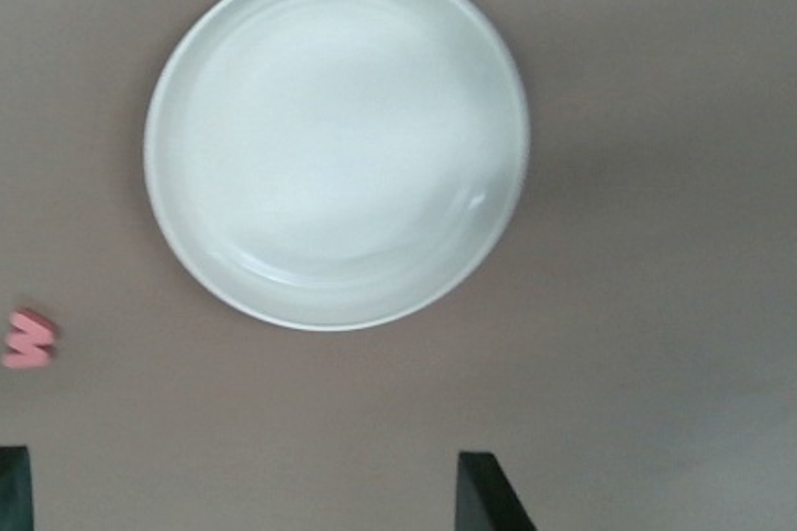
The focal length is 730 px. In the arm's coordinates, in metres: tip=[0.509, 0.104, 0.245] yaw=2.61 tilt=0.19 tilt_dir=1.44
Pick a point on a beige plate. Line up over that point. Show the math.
Beige plate: at (335, 144)
Where the gripper would land: (239, 187)
Offset right in the picture ≈ 0.053 m
Offset up in the picture ≈ 0.022 m
Picture right, in the arm's axes = (cos(yaw), sin(yaw)) = (cos(2.61), sin(2.61)) = (-0.862, 0.507)
Picture up, in the arm's axes = (-sin(yaw), cos(yaw)) = (-0.507, -0.862)
Move = offset right × picture right + offset up × picture up = 0.053 × (-0.862, 0.507) + 0.022 × (-0.507, -0.862) = (-0.057, 0.008) m
Goal = tip + move = (0.509, 0.104) + (-0.057, 0.008) = (0.452, 0.112) m
Distance to move = √((-0.057)² + 0.008²) = 0.058 m
Lined up before moving (within 0.02 m)? 0.058 ≥ 0.02, so no
